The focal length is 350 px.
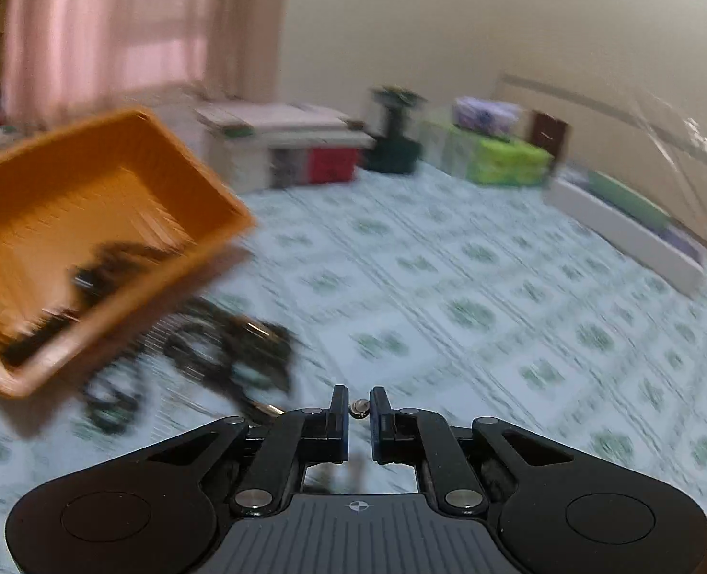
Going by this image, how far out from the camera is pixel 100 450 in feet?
0.502

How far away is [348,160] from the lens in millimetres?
558

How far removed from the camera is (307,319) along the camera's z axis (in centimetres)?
27.7

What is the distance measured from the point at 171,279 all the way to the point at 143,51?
194.5cm

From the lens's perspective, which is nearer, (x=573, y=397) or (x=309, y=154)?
(x=573, y=397)

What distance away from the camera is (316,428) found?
0.088m

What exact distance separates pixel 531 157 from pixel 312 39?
3.246 ft

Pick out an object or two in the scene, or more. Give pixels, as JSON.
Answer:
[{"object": "tray", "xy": [19, 375]}, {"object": "small earring", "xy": [359, 405]}]

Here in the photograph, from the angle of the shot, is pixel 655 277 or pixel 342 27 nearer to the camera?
pixel 655 277

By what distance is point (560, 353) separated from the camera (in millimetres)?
274

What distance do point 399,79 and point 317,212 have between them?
1300 mm

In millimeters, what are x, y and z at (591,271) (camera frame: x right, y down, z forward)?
(332, -26, 422)

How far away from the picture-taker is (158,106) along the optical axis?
5.135ft

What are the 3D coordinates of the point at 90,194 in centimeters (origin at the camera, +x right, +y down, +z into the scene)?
(-27.5, -10.2, 29.4)

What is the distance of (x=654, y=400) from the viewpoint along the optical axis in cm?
23.2

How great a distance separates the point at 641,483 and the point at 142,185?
442 mm

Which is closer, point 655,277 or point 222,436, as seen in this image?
point 222,436

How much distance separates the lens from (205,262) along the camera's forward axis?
325 millimetres
